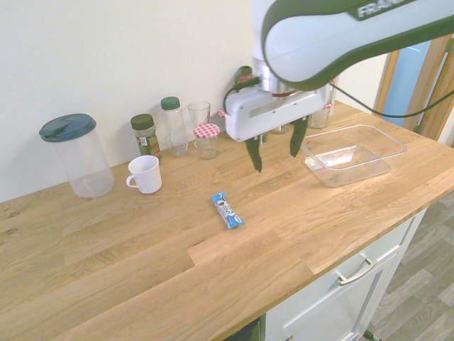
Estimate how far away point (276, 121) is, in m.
0.489
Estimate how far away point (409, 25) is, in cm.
22.8
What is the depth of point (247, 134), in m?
0.475
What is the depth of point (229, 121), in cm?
46.1
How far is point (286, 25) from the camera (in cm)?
27.5
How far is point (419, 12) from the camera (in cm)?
22.0
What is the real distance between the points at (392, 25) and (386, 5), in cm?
1.7
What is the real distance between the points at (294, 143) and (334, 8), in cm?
33.0
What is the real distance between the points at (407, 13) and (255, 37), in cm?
22.1
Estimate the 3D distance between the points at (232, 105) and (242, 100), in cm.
1.8
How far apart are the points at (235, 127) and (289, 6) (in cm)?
21.0
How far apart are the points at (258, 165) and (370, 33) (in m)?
0.324
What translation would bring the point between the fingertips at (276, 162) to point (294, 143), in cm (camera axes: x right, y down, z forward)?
3.5, -3.7, -1.5
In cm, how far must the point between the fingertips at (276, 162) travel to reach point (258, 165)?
5.5
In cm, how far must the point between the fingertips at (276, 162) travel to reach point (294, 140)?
5.7
